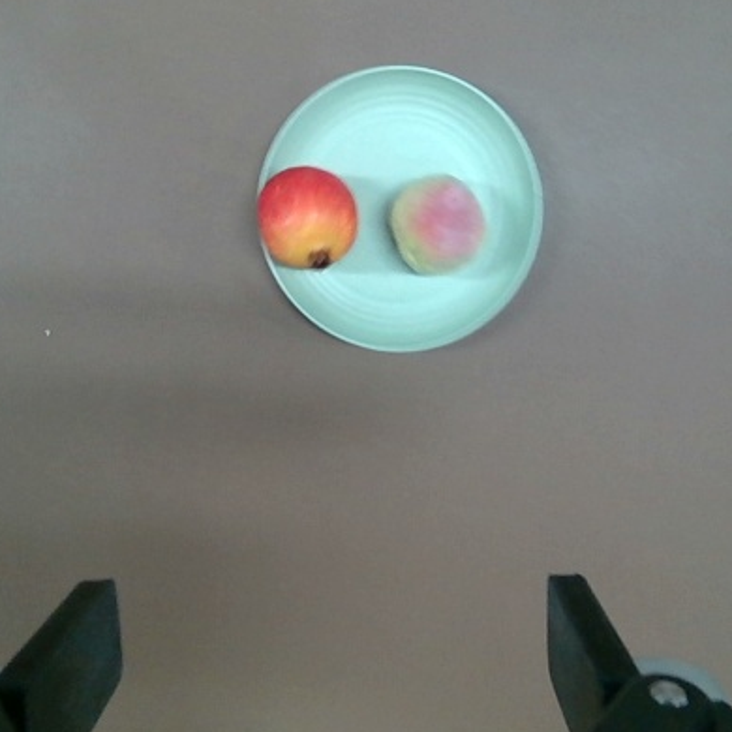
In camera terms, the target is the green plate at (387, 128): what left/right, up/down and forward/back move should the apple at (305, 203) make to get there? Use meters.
Right by 0.058 m, then up by 0.073 m, then forward by 0.074 m.
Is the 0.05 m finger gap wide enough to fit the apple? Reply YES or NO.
NO.
